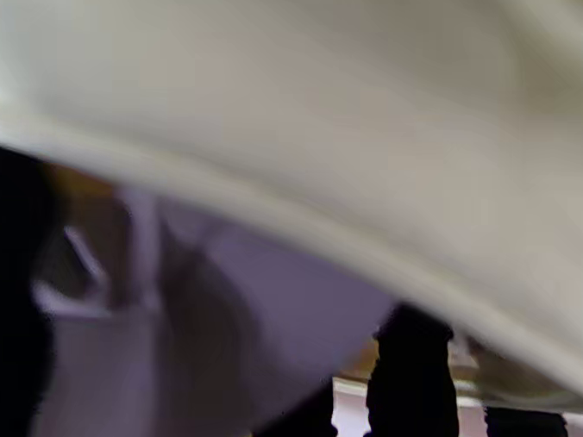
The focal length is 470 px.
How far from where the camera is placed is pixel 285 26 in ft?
0.241

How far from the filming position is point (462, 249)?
0.091 metres

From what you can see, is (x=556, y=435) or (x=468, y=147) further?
(x=556, y=435)

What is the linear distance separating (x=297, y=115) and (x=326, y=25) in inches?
0.57

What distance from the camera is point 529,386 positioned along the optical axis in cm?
11.5

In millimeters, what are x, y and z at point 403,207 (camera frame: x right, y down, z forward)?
(21, -2, 86)

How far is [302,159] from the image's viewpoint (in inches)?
3.20

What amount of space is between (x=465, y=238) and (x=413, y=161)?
0.064 ft

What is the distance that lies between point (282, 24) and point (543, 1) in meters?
0.039

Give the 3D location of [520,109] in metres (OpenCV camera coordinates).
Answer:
(0.040, -0.019, 0.080)

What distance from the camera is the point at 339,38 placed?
75 millimetres

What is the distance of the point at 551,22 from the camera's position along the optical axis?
0.233ft

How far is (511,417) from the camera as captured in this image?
11.7 cm

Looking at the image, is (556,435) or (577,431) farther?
(577,431)

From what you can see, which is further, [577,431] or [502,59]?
[577,431]

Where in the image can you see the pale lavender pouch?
(229,327)

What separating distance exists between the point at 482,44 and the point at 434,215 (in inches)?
1.19

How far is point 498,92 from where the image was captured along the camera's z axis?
0.259 ft
